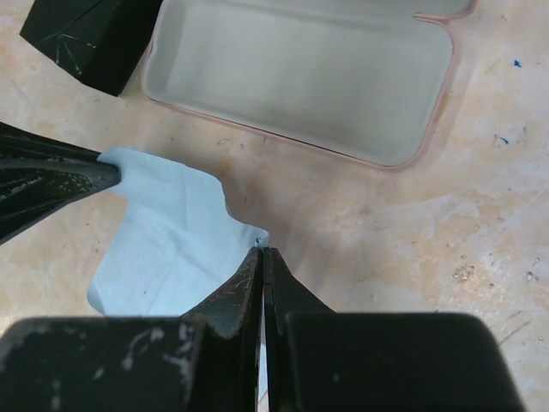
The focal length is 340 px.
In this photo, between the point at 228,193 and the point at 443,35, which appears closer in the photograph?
the point at 443,35

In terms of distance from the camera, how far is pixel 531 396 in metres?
0.144

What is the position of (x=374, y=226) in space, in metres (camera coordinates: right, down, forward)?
(0.050, 0.009, 0.167)

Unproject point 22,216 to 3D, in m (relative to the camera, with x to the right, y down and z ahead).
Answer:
(-0.122, 0.004, 0.161)

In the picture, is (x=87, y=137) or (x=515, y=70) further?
(x=87, y=137)

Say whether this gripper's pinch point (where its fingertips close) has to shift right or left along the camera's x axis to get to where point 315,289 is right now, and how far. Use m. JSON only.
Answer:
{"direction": "right", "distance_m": 0.025}

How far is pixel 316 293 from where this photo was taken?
0.176 m

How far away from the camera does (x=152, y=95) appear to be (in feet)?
0.651

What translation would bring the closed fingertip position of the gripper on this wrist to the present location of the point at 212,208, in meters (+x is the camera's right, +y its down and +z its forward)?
(-0.029, -0.021, 0.030)

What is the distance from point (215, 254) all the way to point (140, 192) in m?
0.054

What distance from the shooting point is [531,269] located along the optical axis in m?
0.145

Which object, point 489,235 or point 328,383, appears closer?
point 328,383

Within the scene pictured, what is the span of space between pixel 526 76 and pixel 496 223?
0.217ft

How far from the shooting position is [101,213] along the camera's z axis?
0.227m

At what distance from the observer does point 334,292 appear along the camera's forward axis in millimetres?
173

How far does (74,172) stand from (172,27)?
0.107 meters

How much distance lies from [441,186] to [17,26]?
1.062 feet

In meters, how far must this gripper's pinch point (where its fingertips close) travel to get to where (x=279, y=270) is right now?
0.037

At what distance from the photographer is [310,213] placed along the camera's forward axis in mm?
178

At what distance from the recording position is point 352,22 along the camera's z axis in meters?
0.172

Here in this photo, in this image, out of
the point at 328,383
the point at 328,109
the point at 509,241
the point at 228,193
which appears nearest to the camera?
the point at 328,383

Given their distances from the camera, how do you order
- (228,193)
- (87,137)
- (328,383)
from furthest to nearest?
(87,137), (228,193), (328,383)

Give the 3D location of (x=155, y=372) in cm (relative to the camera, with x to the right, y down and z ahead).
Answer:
(-1.1, 1.5, 3.0)

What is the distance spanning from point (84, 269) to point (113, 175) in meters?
0.096

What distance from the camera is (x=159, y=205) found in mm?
192

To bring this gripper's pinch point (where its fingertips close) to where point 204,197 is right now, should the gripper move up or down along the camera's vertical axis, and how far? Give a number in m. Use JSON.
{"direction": "up", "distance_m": 0.026}
